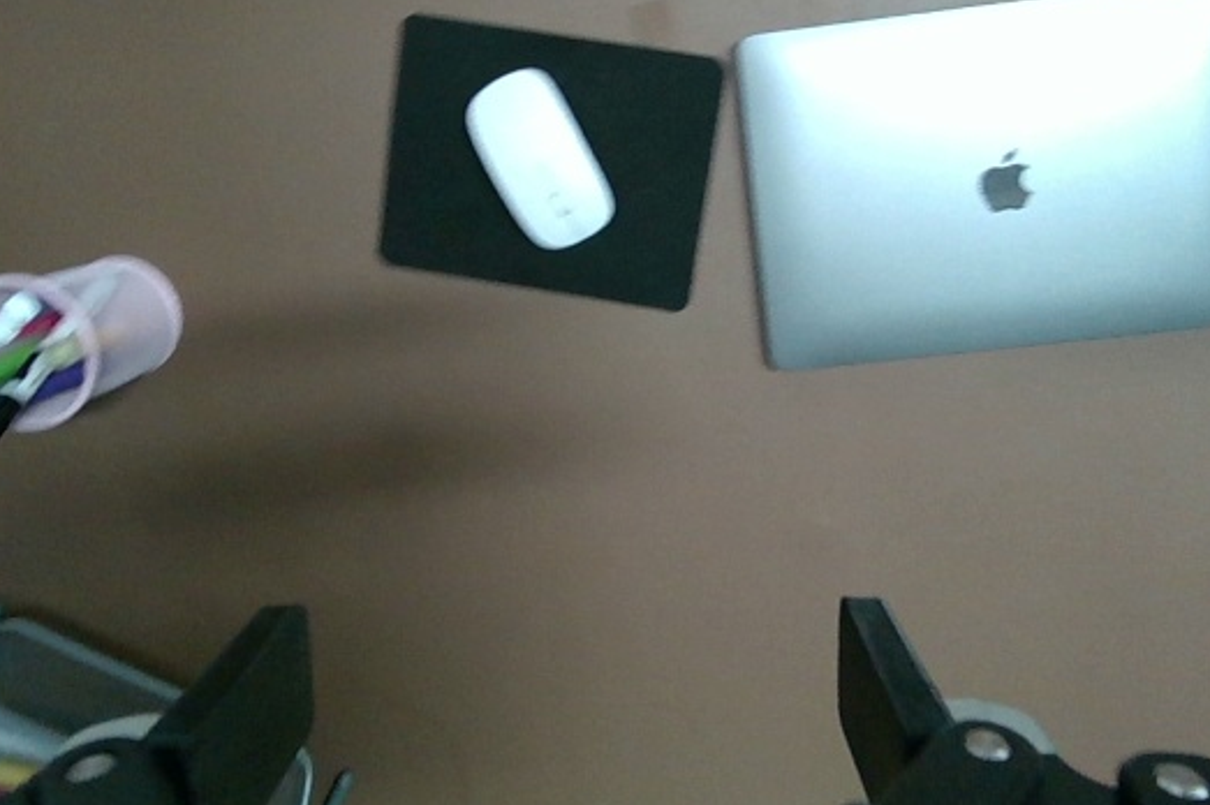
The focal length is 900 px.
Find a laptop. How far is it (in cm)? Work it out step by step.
Pixel: (1007, 174)
Opposite edges: (993, 6), (1028, 344)
Apparent span = sqrt((1028 - 993)^2 + (344 - 6)^2) = 340 px
Real span: about 20.8 cm
Distance from the camera = focal length * real span / apparent span = 900 * 20.8 / 340 = 55.1 cm
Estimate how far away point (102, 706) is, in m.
0.615
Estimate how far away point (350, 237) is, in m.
0.582
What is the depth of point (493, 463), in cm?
60.3
